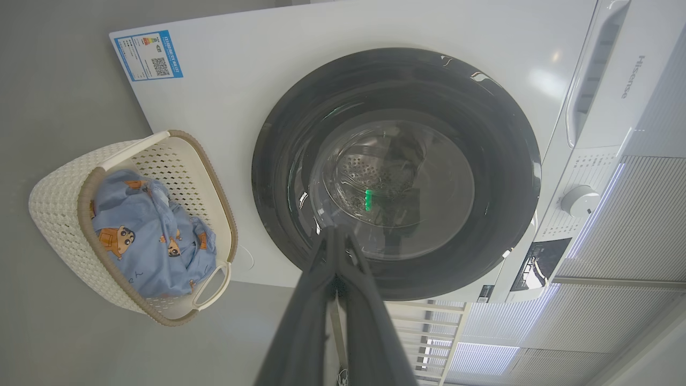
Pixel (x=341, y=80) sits 360 mm from the camera.
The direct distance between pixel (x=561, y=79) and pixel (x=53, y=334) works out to 756 mm.
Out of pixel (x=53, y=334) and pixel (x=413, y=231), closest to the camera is pixel (x=53, y=334).
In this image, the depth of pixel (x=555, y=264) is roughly 515 mm.
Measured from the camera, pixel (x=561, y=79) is 337 mm away.
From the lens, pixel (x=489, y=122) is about 357 mm away.
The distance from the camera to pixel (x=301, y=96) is 376 mm.
